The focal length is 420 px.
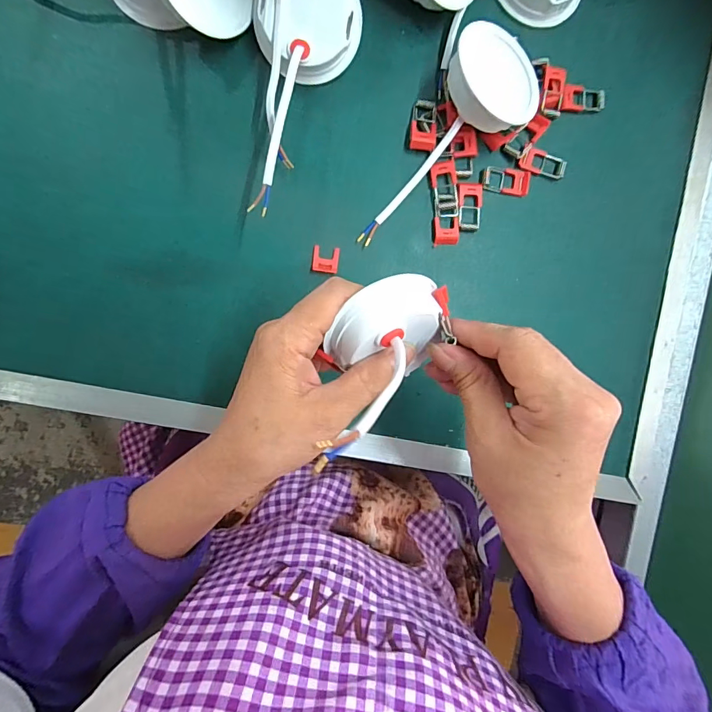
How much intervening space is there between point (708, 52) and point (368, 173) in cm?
30.0

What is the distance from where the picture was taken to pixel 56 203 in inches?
11.60

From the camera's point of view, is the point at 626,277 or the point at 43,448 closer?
the point at 626,277

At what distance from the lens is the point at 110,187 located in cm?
29.8

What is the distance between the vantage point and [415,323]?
0.713ft

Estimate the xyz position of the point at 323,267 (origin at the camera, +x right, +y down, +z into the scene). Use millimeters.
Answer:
(-24, -65, 311)

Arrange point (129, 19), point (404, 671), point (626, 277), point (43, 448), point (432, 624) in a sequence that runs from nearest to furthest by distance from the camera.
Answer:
1. point (404, 671)
2. point (432, 624)
3. point (129, 19)
4. point (626, 277)
5. point (43, 448)

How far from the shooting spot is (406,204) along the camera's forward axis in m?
0.32

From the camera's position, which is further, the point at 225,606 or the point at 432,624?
the point at 432,624

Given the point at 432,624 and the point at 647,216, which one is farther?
the point at 647,216

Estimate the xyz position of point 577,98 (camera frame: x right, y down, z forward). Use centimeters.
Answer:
(17.1, -19.9, 32.7)

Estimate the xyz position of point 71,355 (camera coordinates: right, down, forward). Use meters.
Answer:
(-0.203, 0.000, 0.302)

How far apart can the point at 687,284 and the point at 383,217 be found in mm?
258

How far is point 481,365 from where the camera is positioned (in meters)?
0.22

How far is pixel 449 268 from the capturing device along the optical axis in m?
0.33

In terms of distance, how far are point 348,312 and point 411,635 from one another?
173 mm

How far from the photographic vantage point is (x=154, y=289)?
0.996 ft

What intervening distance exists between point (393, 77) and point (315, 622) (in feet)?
1.18

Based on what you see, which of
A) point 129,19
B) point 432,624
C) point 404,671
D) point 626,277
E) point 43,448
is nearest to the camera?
point 404,671

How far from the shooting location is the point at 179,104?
296mm

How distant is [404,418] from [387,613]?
13.3 centimetres

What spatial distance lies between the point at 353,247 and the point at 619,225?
21.5cm

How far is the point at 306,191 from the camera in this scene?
30.7cm
